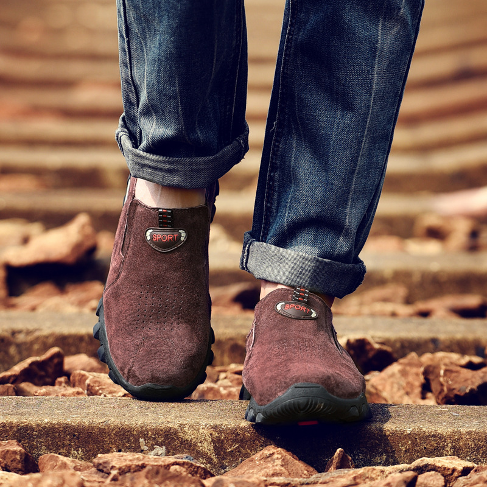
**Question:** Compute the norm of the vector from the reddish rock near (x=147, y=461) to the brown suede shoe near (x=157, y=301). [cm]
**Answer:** 16.4cm

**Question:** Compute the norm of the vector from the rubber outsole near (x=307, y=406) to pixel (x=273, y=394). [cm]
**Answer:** 3.5cm

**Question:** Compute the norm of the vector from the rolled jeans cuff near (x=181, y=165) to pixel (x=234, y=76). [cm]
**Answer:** 10.8cm

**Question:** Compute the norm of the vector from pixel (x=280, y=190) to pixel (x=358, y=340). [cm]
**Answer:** 26.4cm

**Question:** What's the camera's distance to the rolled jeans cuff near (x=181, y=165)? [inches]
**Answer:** 33.4in

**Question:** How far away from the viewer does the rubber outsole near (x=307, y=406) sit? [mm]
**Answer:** 791mm

